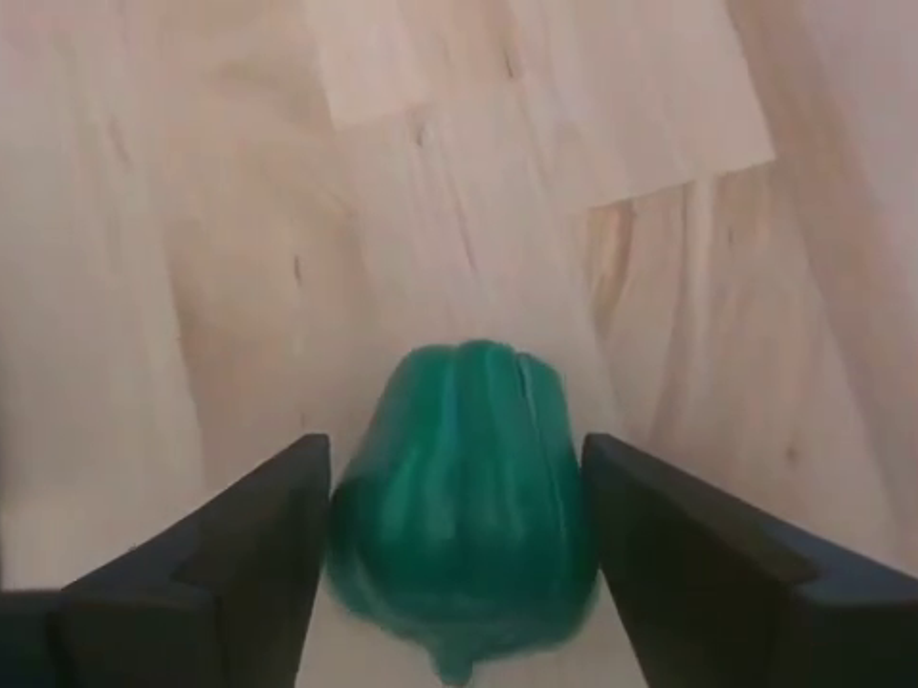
**Question:** For a straight-on approach to the green toy pepper seen at (458, 507), what lateral and vertical repositioning does the gripper need first? Use cm.
**Answer:** 0.2 to the left and 0.2 down

**Question:** please estimate depth for the green toy pepper seen at (458, 507)
Use cm.
**Answer:** 9.7

